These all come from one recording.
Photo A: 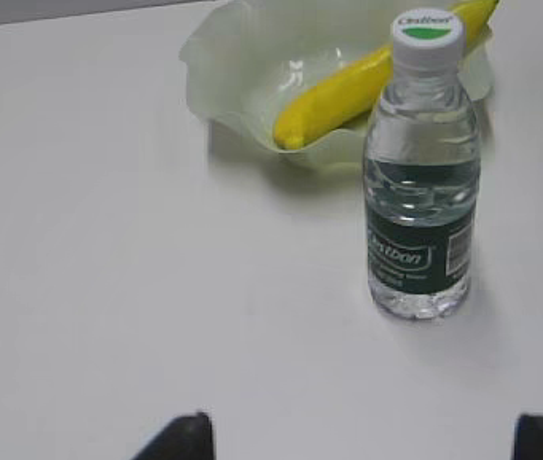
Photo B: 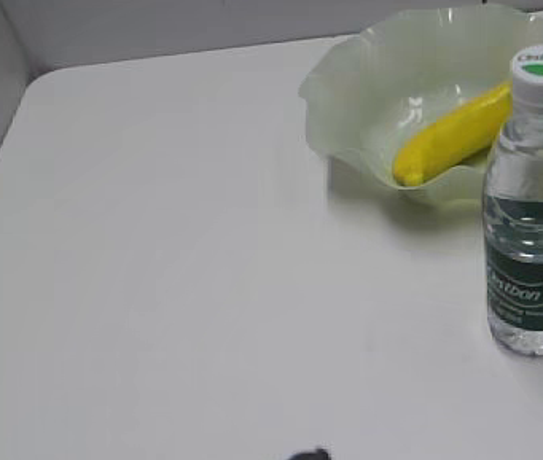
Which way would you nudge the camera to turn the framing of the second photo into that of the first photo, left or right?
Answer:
right
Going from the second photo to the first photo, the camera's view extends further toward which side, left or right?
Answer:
right
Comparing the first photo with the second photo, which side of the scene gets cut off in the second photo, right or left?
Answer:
right
